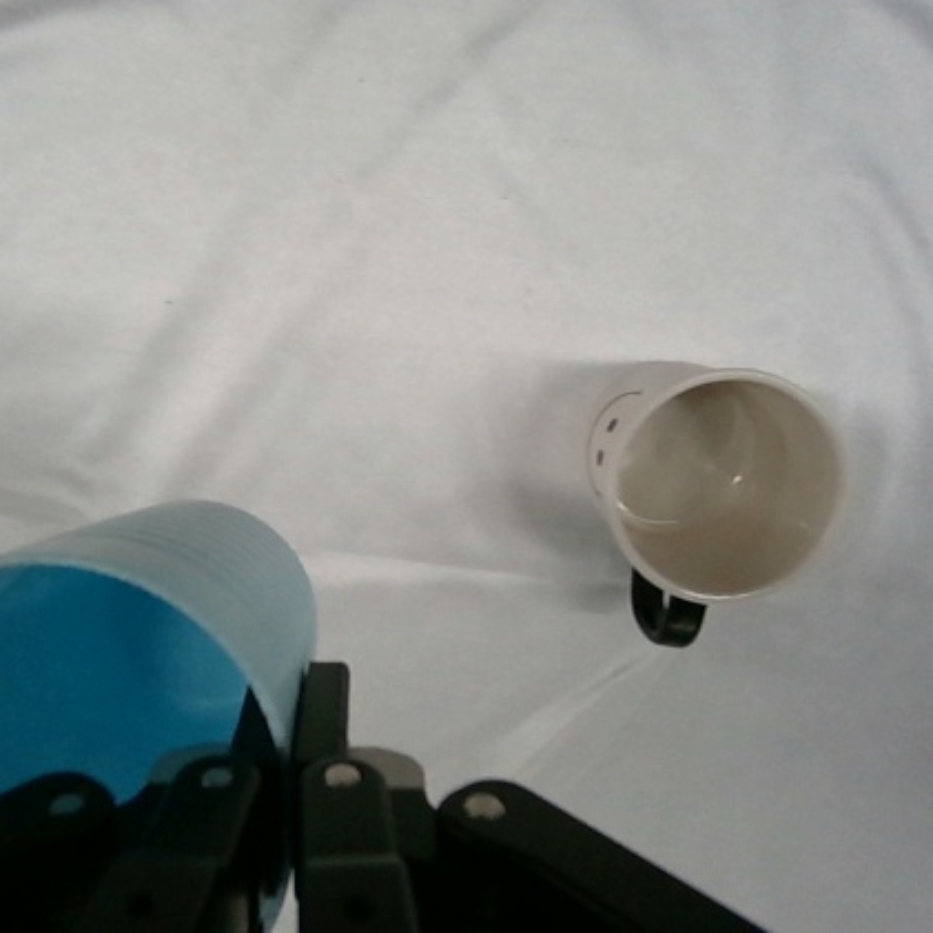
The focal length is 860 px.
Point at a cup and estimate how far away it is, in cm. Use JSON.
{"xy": [714, 462], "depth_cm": 41.8}
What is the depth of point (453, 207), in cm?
41.2
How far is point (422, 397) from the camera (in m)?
0.425
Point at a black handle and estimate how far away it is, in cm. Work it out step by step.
Location: (670, 621)
Endpoints: (633, 599), (697, 634)
Apparent size = √((697 - 633)² + (634 - 599)²) = 73 px
Actual size ≈ 3.2 cm
Distance = focal length × actual size / apparent size = 860 × 3.2 / 73 = 37.7 cm
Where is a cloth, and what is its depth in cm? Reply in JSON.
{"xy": [275, 191], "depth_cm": 41.6}
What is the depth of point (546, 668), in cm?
44.0
